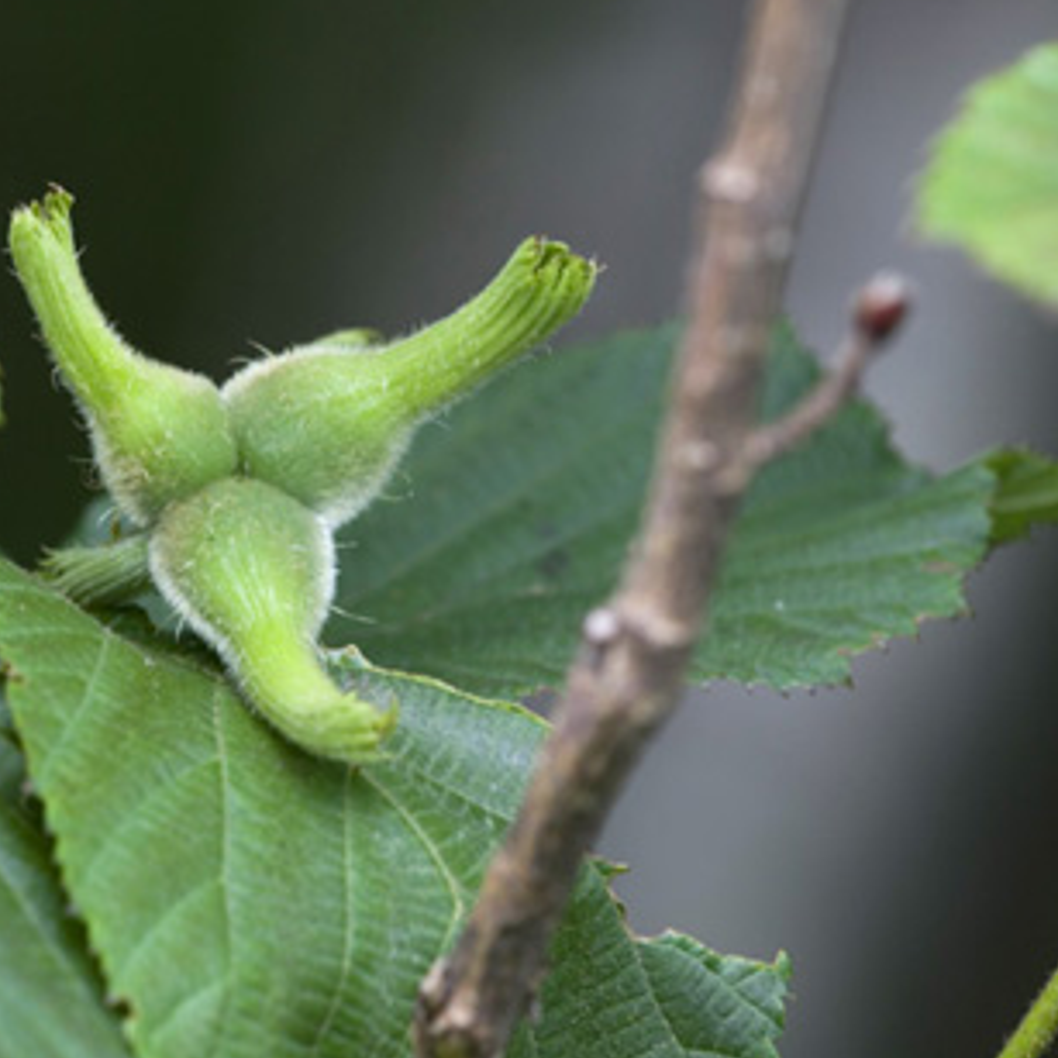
From where the picture was taken, the green hazelnut fruit at (391, 384) is about eleven inches away.
Seen from the camera, the surface at (311, 418) lies at a depth of eleven inches.
From the lens, the surface at (446, 728) is about eleven inches away.
From the lens, the young nut cluster at (267, 460) is about eleven inches away.
Relative to the camera, the surface at (584, 777) sits at a depth of eight inches.
The scene depth at the green leaf at (573, 525) is fourteen inches.
The estimated depth of the surface at (470, 463) from the camera is fifteen inches.
